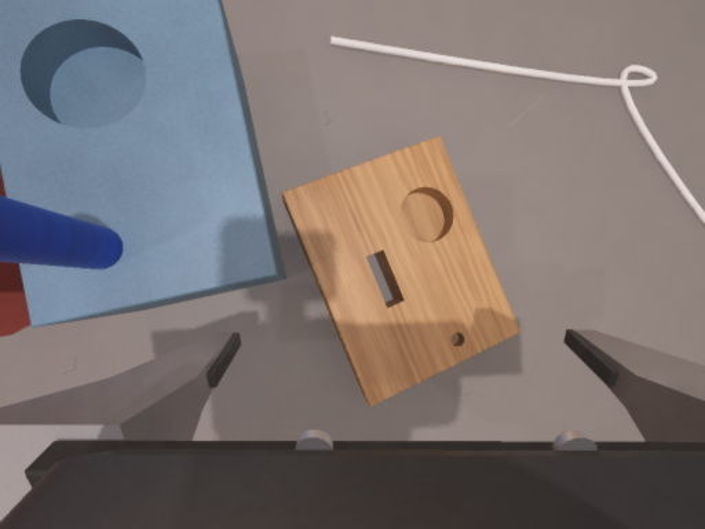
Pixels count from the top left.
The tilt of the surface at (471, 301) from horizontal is 0 degrees.
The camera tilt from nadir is 10 degrees.
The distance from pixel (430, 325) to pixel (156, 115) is 5.1 in.
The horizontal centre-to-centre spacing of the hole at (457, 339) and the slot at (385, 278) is 1.7 in.
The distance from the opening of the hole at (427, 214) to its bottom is 0.4 in.
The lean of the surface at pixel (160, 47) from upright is 90 degrees.
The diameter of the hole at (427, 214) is 1.0 in.
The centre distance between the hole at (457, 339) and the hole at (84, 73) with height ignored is 6.2 in.
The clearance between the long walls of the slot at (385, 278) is 0.3 in.
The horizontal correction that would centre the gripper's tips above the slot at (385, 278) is 0.8 in.
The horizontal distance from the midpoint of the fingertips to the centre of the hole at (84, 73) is 4.6 in.
